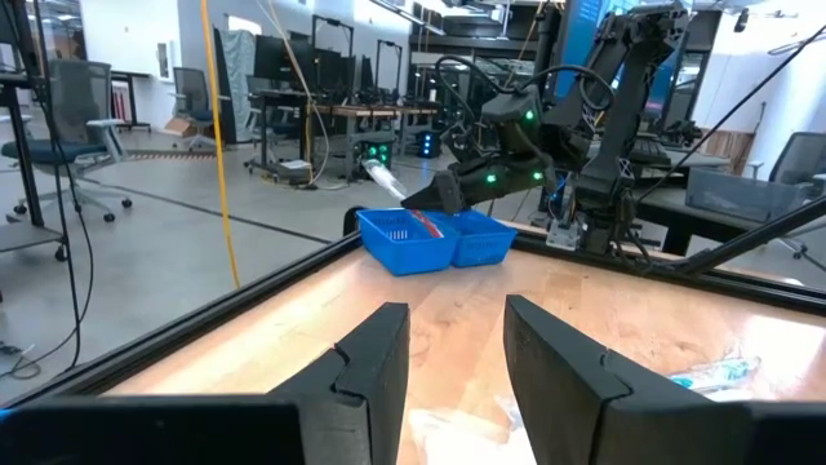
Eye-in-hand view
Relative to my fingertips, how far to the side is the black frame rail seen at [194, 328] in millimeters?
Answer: 229 mm to the left
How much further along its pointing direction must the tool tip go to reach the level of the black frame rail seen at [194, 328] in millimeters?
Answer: 255 mm
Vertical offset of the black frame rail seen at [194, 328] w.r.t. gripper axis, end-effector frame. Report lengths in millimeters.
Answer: 168 mm down
